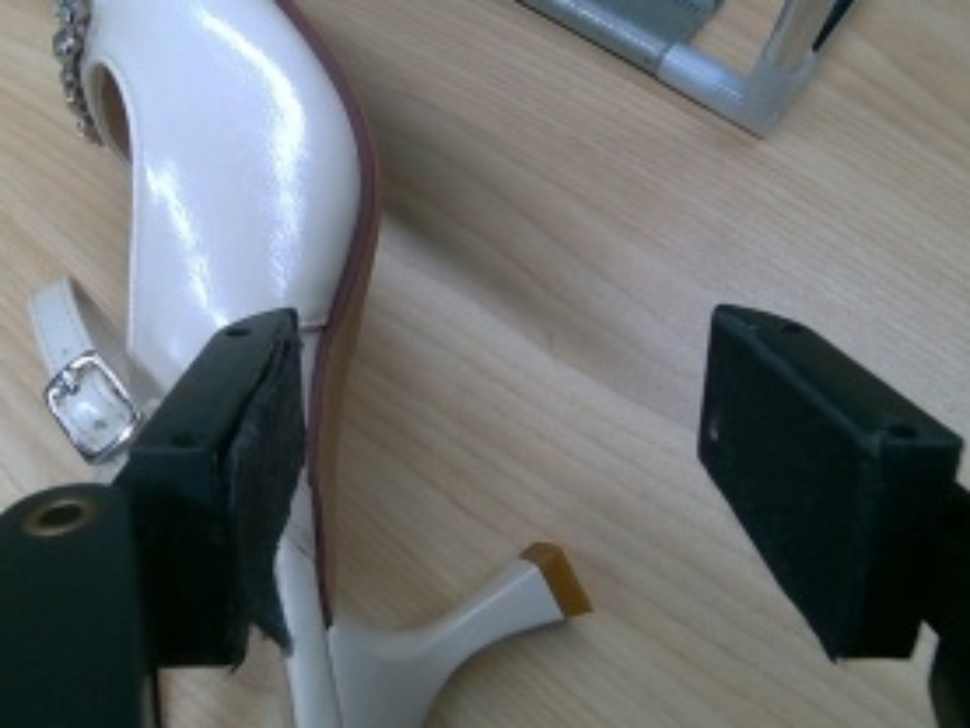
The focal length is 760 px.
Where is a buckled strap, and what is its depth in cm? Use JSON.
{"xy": [92, 390], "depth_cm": 12.5}
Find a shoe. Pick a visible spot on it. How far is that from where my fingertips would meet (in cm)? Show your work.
Where the fingertips would meet: pixel (500, 352), depth ≈ 11.2 cm
Shoe: pixel (208, 89), depth ≈ 14.4 cm
Forward = object depth - fingertip depth = 14.4 - 11.2 = 3.2 cm
Right of the fingertips ≈ -5.3 cm
Down from the fingertips ≈ -4.8 cm
Distance = sqrt(forward^2 + right^2 + down^2) = sqrt(3.2^2 + (-5.3)^2 + (-4.8)^2) = 7.8 cm
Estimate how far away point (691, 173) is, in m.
0.213
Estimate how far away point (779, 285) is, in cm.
20.0
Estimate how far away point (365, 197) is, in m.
0.147
